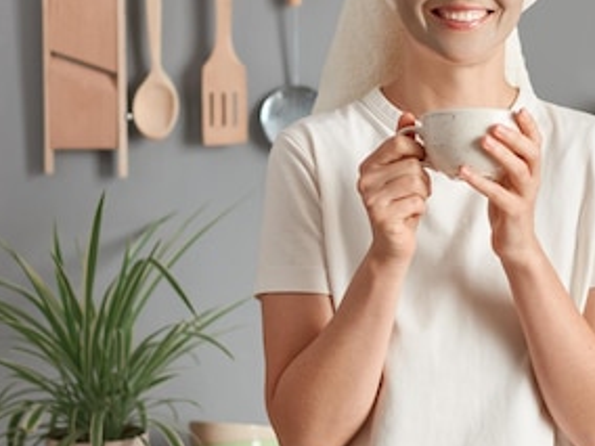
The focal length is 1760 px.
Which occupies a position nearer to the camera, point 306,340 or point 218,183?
point 306,340

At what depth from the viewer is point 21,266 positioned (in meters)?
2.47

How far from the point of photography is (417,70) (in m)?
1.57

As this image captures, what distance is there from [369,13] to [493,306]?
32cm

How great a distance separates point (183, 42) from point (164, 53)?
0.10 feet

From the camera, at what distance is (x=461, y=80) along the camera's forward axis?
1550 mm

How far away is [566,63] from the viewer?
8.10ft

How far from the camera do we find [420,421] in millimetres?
1481

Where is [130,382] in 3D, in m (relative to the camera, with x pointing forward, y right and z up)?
(2.30, -0.22, -0.21)

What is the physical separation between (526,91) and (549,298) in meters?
0.27

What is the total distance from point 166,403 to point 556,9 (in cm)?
78

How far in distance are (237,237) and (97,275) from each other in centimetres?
21

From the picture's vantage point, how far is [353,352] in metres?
1.45

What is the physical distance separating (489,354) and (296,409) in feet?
0.56

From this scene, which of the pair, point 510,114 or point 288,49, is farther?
point 288,49

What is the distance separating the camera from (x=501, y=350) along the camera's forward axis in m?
1.49

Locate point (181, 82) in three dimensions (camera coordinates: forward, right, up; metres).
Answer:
(2.50, -0.16, 0.20)

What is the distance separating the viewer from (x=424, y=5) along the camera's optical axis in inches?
58.8

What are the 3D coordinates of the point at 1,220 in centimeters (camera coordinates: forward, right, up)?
(252, -42, 0)

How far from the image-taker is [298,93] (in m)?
2.47

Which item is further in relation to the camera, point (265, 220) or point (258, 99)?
point (258, 99)
